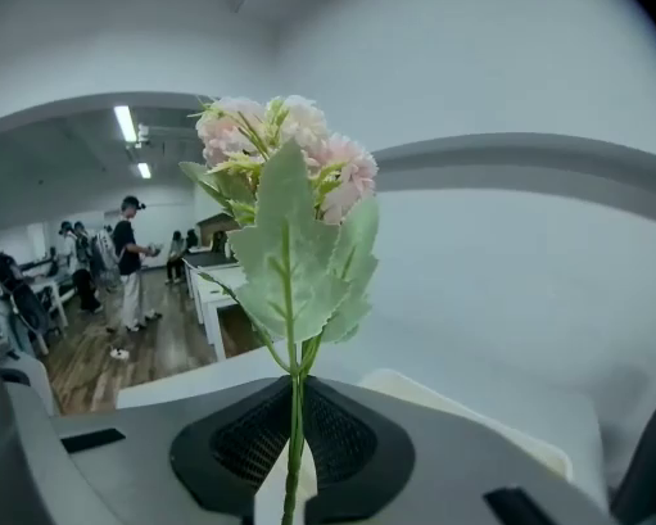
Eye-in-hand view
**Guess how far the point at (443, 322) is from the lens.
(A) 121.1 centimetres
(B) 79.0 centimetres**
B

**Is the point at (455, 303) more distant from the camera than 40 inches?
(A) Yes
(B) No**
B

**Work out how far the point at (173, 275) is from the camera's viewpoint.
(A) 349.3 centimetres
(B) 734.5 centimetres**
A

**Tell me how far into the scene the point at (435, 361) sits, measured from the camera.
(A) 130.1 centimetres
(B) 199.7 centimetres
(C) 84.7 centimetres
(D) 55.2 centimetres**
D

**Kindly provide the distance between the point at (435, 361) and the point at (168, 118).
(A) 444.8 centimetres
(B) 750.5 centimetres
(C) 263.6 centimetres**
A

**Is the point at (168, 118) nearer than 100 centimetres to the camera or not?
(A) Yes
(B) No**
B

